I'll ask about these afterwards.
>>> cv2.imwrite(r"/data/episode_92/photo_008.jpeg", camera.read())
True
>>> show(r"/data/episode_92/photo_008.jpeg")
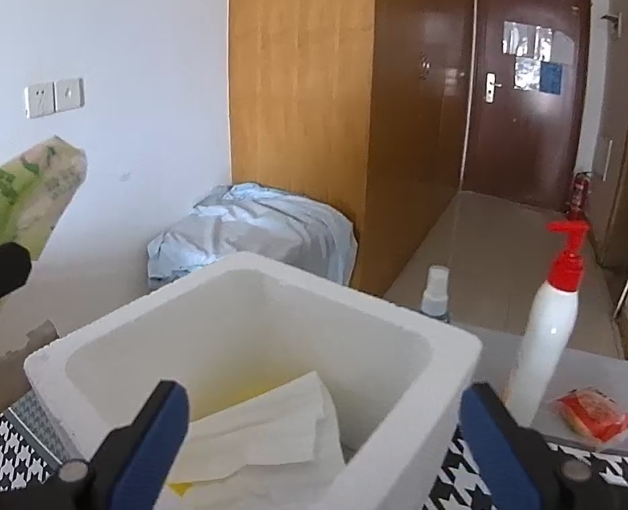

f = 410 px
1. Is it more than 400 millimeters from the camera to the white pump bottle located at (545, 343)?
No.
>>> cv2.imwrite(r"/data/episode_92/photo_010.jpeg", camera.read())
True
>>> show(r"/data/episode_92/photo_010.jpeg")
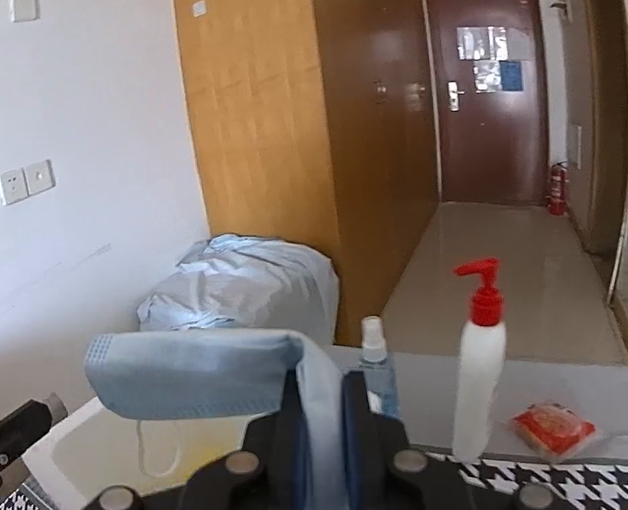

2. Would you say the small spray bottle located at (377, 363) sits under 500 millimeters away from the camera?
Yes.
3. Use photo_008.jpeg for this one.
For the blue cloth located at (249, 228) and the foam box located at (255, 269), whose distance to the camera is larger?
The blue cloth.
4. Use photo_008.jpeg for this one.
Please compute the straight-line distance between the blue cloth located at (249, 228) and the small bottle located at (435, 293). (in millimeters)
Roughly 1069 millimeters.
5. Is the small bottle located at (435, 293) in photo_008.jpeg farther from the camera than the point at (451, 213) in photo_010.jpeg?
No.
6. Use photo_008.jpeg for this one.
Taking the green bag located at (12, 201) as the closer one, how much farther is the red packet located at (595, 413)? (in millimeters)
Roughly 176 millimeters.
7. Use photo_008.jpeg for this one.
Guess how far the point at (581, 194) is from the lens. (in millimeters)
Roughly 2923 millimeters.
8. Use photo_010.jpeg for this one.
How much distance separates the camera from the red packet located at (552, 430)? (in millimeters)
Roughly 330 millimeters.
